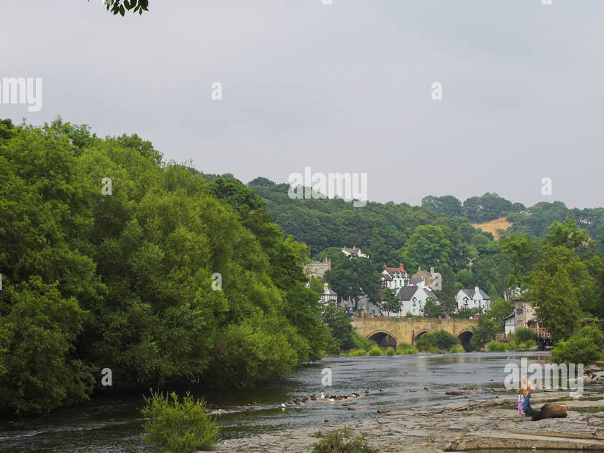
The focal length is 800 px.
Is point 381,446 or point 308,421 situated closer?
point 381,446

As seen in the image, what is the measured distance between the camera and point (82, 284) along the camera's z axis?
39.6 meters

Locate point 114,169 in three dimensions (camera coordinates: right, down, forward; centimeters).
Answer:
(-1175, -357, 5073)

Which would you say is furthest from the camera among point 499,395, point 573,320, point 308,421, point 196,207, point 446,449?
point 573,320

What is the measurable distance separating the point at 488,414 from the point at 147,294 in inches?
844

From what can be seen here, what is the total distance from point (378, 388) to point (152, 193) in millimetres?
19523

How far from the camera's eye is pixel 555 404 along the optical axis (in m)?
30.2

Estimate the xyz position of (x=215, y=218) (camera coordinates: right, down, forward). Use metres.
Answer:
(-6.02, -0.54, 56.38)

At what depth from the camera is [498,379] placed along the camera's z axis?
195ft

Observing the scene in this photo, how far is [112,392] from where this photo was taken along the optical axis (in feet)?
153

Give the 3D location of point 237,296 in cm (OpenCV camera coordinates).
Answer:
(-437, 478, 5495)

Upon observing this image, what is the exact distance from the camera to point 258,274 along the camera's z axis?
222ft

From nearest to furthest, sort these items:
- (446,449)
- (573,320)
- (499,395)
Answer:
(446,449)
(499,395)
(573,320)

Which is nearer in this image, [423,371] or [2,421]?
[2,421]

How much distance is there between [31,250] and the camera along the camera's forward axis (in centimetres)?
3787

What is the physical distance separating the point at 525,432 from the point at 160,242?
1102 inches

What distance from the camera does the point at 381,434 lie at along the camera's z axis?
1071 inches

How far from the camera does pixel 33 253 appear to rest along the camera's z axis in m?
37.6

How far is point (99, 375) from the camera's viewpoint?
146 ft

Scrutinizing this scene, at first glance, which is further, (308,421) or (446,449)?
(308,421)

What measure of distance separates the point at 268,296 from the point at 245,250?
7.94 m

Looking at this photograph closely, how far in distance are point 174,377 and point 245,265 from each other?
744 inches

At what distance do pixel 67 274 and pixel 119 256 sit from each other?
628cm
